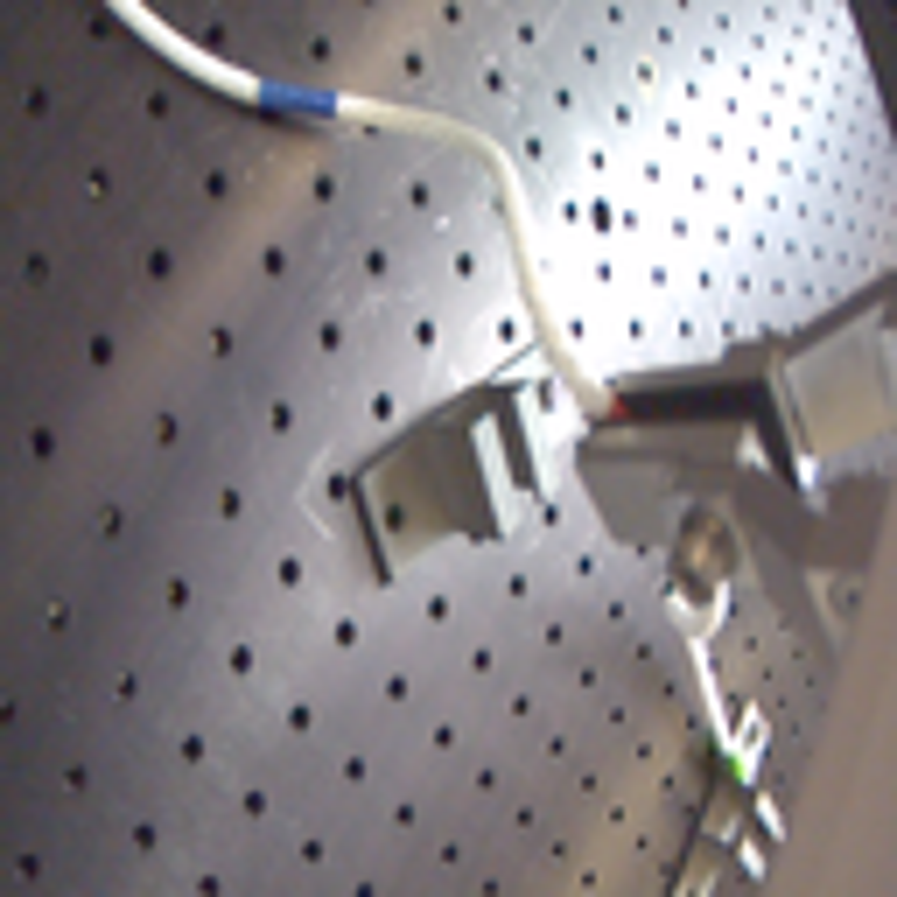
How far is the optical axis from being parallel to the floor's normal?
Approximately 35°
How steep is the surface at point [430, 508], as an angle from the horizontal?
Approximately 2°
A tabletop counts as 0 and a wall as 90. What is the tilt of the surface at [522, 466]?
Approximately 90°
